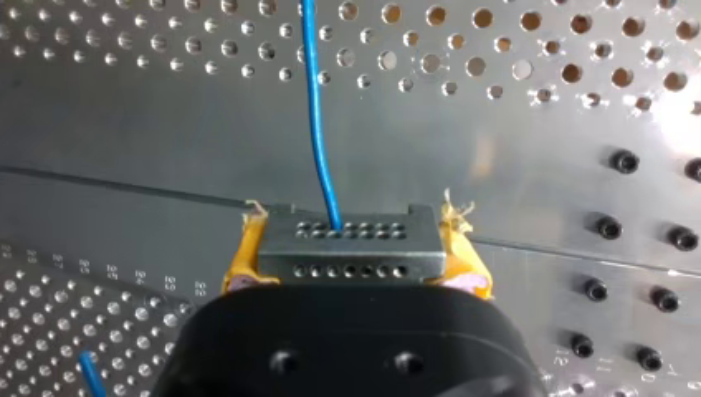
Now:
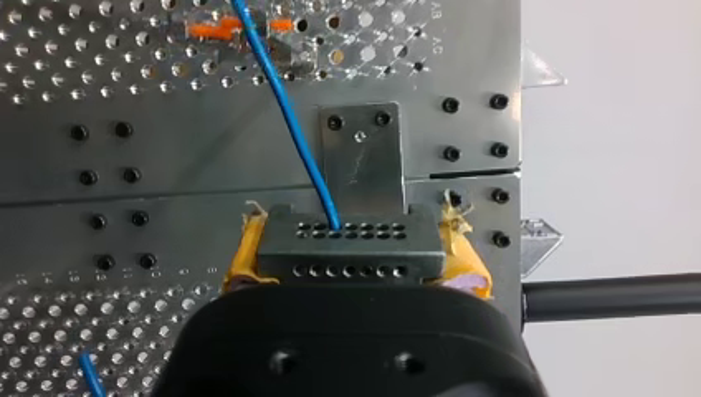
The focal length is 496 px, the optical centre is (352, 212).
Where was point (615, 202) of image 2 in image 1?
out of view
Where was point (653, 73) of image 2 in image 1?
out of view
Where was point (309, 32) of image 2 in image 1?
out of view
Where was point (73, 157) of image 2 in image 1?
[591, 192]
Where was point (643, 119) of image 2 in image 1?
out of view
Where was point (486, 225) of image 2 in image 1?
out of view
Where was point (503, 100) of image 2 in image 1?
out of view
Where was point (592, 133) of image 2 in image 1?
out of view
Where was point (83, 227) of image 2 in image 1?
[563, 291]
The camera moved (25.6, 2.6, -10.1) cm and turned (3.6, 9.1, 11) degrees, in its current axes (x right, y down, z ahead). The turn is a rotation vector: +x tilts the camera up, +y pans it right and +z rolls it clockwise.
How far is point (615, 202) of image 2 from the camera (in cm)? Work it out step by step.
In image 1: out of view, so can't triangulate
Depth by eye ~ 36.8 cm
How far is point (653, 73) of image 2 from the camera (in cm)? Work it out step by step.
In image 1: out of view, so can't triangulate
Depth by eye ~ 33.0 cm
